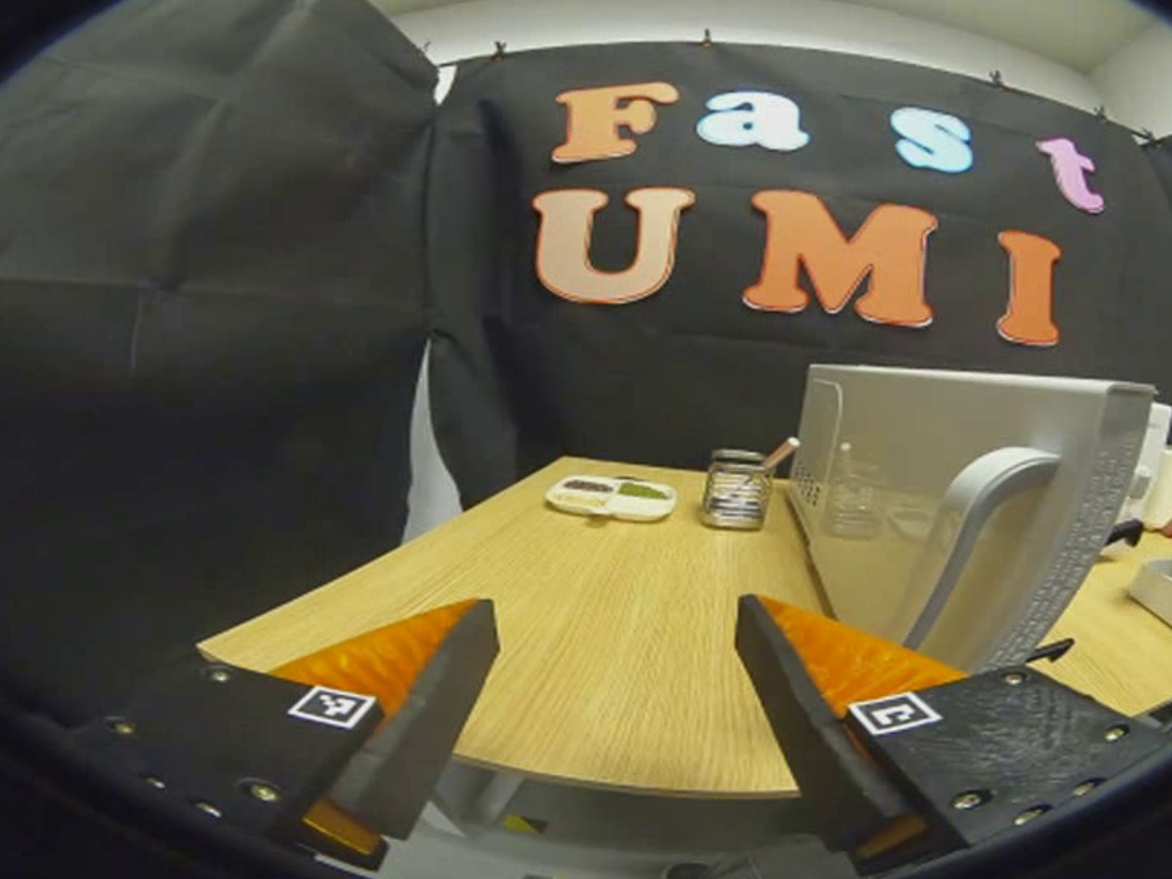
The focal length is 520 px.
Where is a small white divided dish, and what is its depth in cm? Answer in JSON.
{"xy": [613, 498], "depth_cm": 69.1}
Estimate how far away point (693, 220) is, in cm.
92.3
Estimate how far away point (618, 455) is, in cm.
106.9
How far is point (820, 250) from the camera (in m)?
0.876
